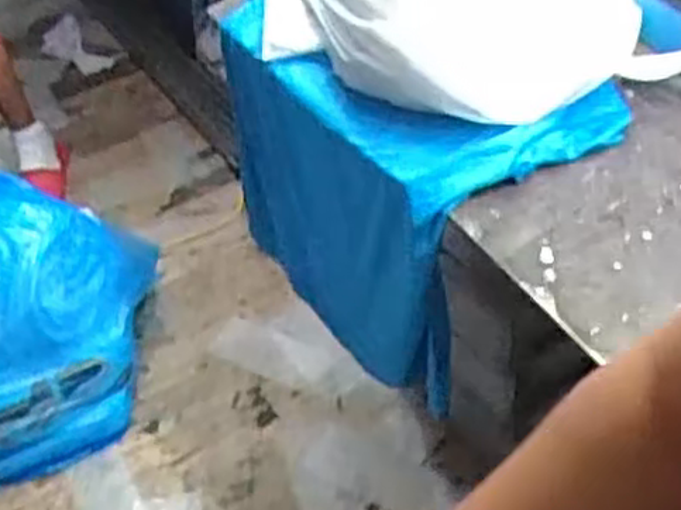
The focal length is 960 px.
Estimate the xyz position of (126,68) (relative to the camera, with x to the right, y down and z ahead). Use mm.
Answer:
(-579, -505, 2558)

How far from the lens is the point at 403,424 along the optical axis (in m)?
1.675

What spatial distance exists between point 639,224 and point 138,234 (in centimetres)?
128.1

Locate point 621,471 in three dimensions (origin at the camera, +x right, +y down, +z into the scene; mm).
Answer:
(121, 93, 418)

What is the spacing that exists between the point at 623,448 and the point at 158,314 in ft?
5.145

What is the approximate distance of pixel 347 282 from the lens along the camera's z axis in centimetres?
118.8

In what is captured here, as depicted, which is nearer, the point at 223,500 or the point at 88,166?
the point at 223,500

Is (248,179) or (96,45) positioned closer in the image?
(248,179)

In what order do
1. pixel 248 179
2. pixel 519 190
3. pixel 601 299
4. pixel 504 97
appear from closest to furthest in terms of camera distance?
pixel 601 299, pixel 519 190, pixel 504 97, pixel 248 179

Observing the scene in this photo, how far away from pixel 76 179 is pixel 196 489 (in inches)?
36.01

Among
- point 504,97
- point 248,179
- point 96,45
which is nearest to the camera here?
point 504,97

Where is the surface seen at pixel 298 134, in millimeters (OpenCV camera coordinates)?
(-50, -141, 1112)

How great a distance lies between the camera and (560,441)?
427mm

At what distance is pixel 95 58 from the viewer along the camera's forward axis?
2567 mm

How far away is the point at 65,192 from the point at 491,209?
154.1cm

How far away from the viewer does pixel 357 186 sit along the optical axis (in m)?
1.047

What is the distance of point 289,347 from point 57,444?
1.485ft

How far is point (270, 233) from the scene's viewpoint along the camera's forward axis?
1.333 metres

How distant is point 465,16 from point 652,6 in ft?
0.647

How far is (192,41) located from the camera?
7.679 feet

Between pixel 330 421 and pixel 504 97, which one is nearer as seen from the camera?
pixel 504 97

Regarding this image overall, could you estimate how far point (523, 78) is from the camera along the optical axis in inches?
41.29

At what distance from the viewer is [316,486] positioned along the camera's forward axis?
1.603 m
